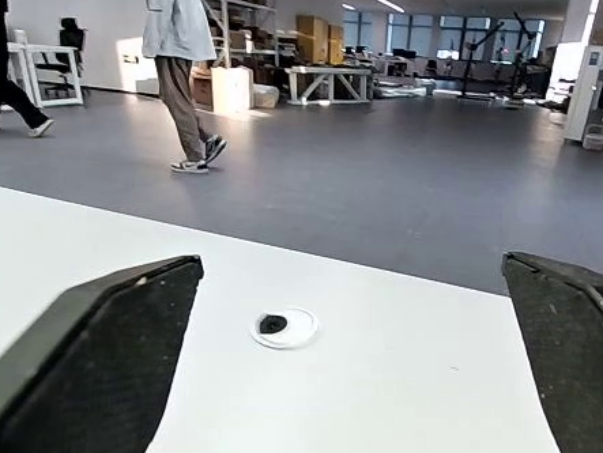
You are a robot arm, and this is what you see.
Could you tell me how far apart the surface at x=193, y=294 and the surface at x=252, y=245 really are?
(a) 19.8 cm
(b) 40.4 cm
b

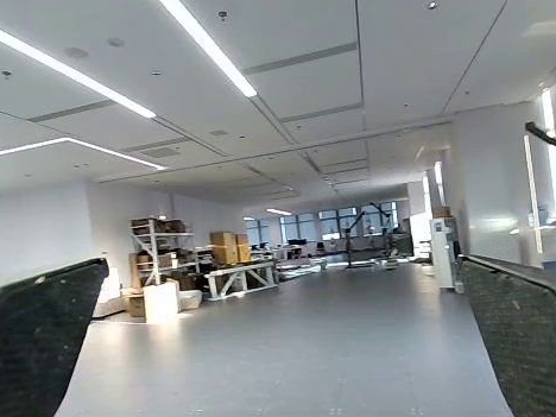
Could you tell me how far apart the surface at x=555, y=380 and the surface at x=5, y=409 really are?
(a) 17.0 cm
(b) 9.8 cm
b

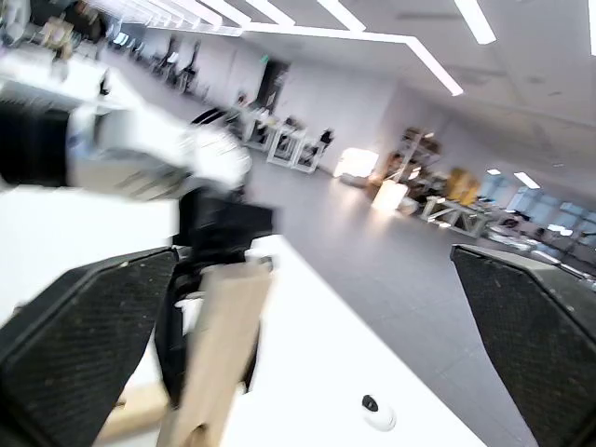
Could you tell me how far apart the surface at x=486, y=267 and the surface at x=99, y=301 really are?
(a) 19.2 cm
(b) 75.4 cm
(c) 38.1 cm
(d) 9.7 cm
d

